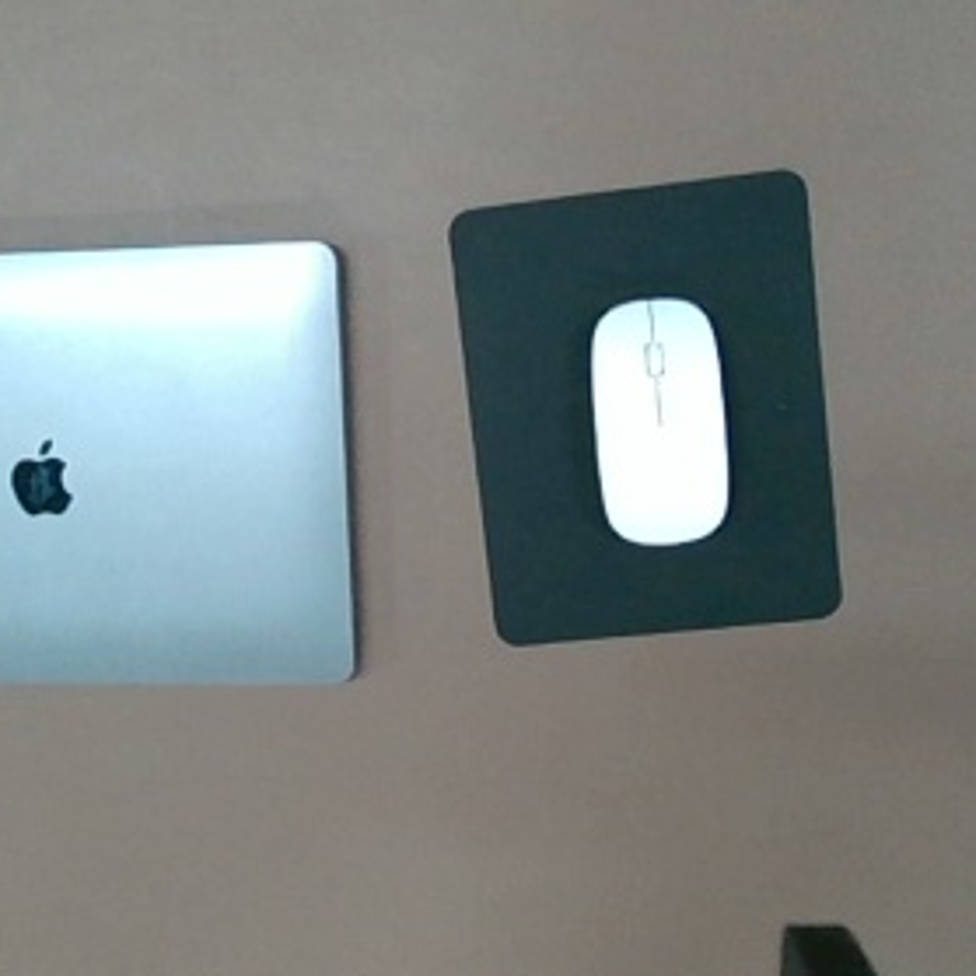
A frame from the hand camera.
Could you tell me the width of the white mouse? 5.9 centimeters
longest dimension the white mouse 11.3 centimeters
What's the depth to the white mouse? 62.6 centimeters
